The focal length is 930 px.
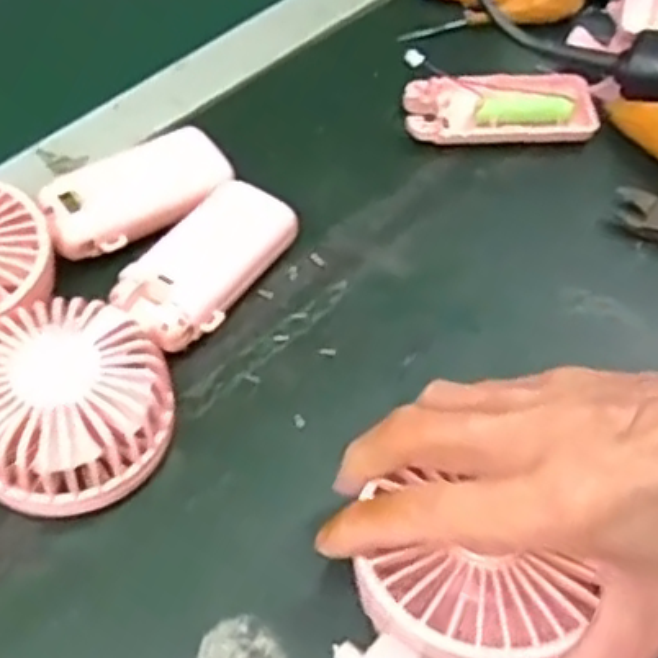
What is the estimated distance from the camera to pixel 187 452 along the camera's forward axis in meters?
0.406

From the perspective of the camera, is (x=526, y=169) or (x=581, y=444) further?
(x=526, y=169)

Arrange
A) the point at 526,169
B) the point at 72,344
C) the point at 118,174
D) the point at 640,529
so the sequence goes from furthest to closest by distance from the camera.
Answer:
the point at 526,169
the point at 118,174
the point at 72,344
the point at 640,529

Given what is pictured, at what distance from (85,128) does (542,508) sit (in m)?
0.340

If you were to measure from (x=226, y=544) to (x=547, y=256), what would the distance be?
20.1 centimetres

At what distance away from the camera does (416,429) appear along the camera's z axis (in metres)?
0.326

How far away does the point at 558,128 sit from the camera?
49.6cm

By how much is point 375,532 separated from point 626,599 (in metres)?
0.076

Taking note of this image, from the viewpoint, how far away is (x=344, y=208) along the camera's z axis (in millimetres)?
486

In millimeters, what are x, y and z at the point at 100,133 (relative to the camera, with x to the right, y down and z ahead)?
(-128, -109, 507)

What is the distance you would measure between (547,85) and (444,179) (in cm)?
7.8

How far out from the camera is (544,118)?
49.9 centimetres

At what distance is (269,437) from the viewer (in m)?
0.410

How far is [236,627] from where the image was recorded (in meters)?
0.356

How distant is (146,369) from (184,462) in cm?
5.1

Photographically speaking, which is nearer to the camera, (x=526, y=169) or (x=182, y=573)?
(x=182, y=573)

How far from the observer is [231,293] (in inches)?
16.68

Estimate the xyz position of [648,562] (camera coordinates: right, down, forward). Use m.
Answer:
(0.092, 0.068, 0.290)

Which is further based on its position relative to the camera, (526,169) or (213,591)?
(526,169)

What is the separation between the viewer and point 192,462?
15.94 inches

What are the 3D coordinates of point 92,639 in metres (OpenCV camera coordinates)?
(-0.095, 0.124, 0.371)

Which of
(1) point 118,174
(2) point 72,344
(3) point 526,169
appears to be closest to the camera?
(2) point 72,344

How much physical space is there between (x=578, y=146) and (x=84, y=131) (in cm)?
26.5
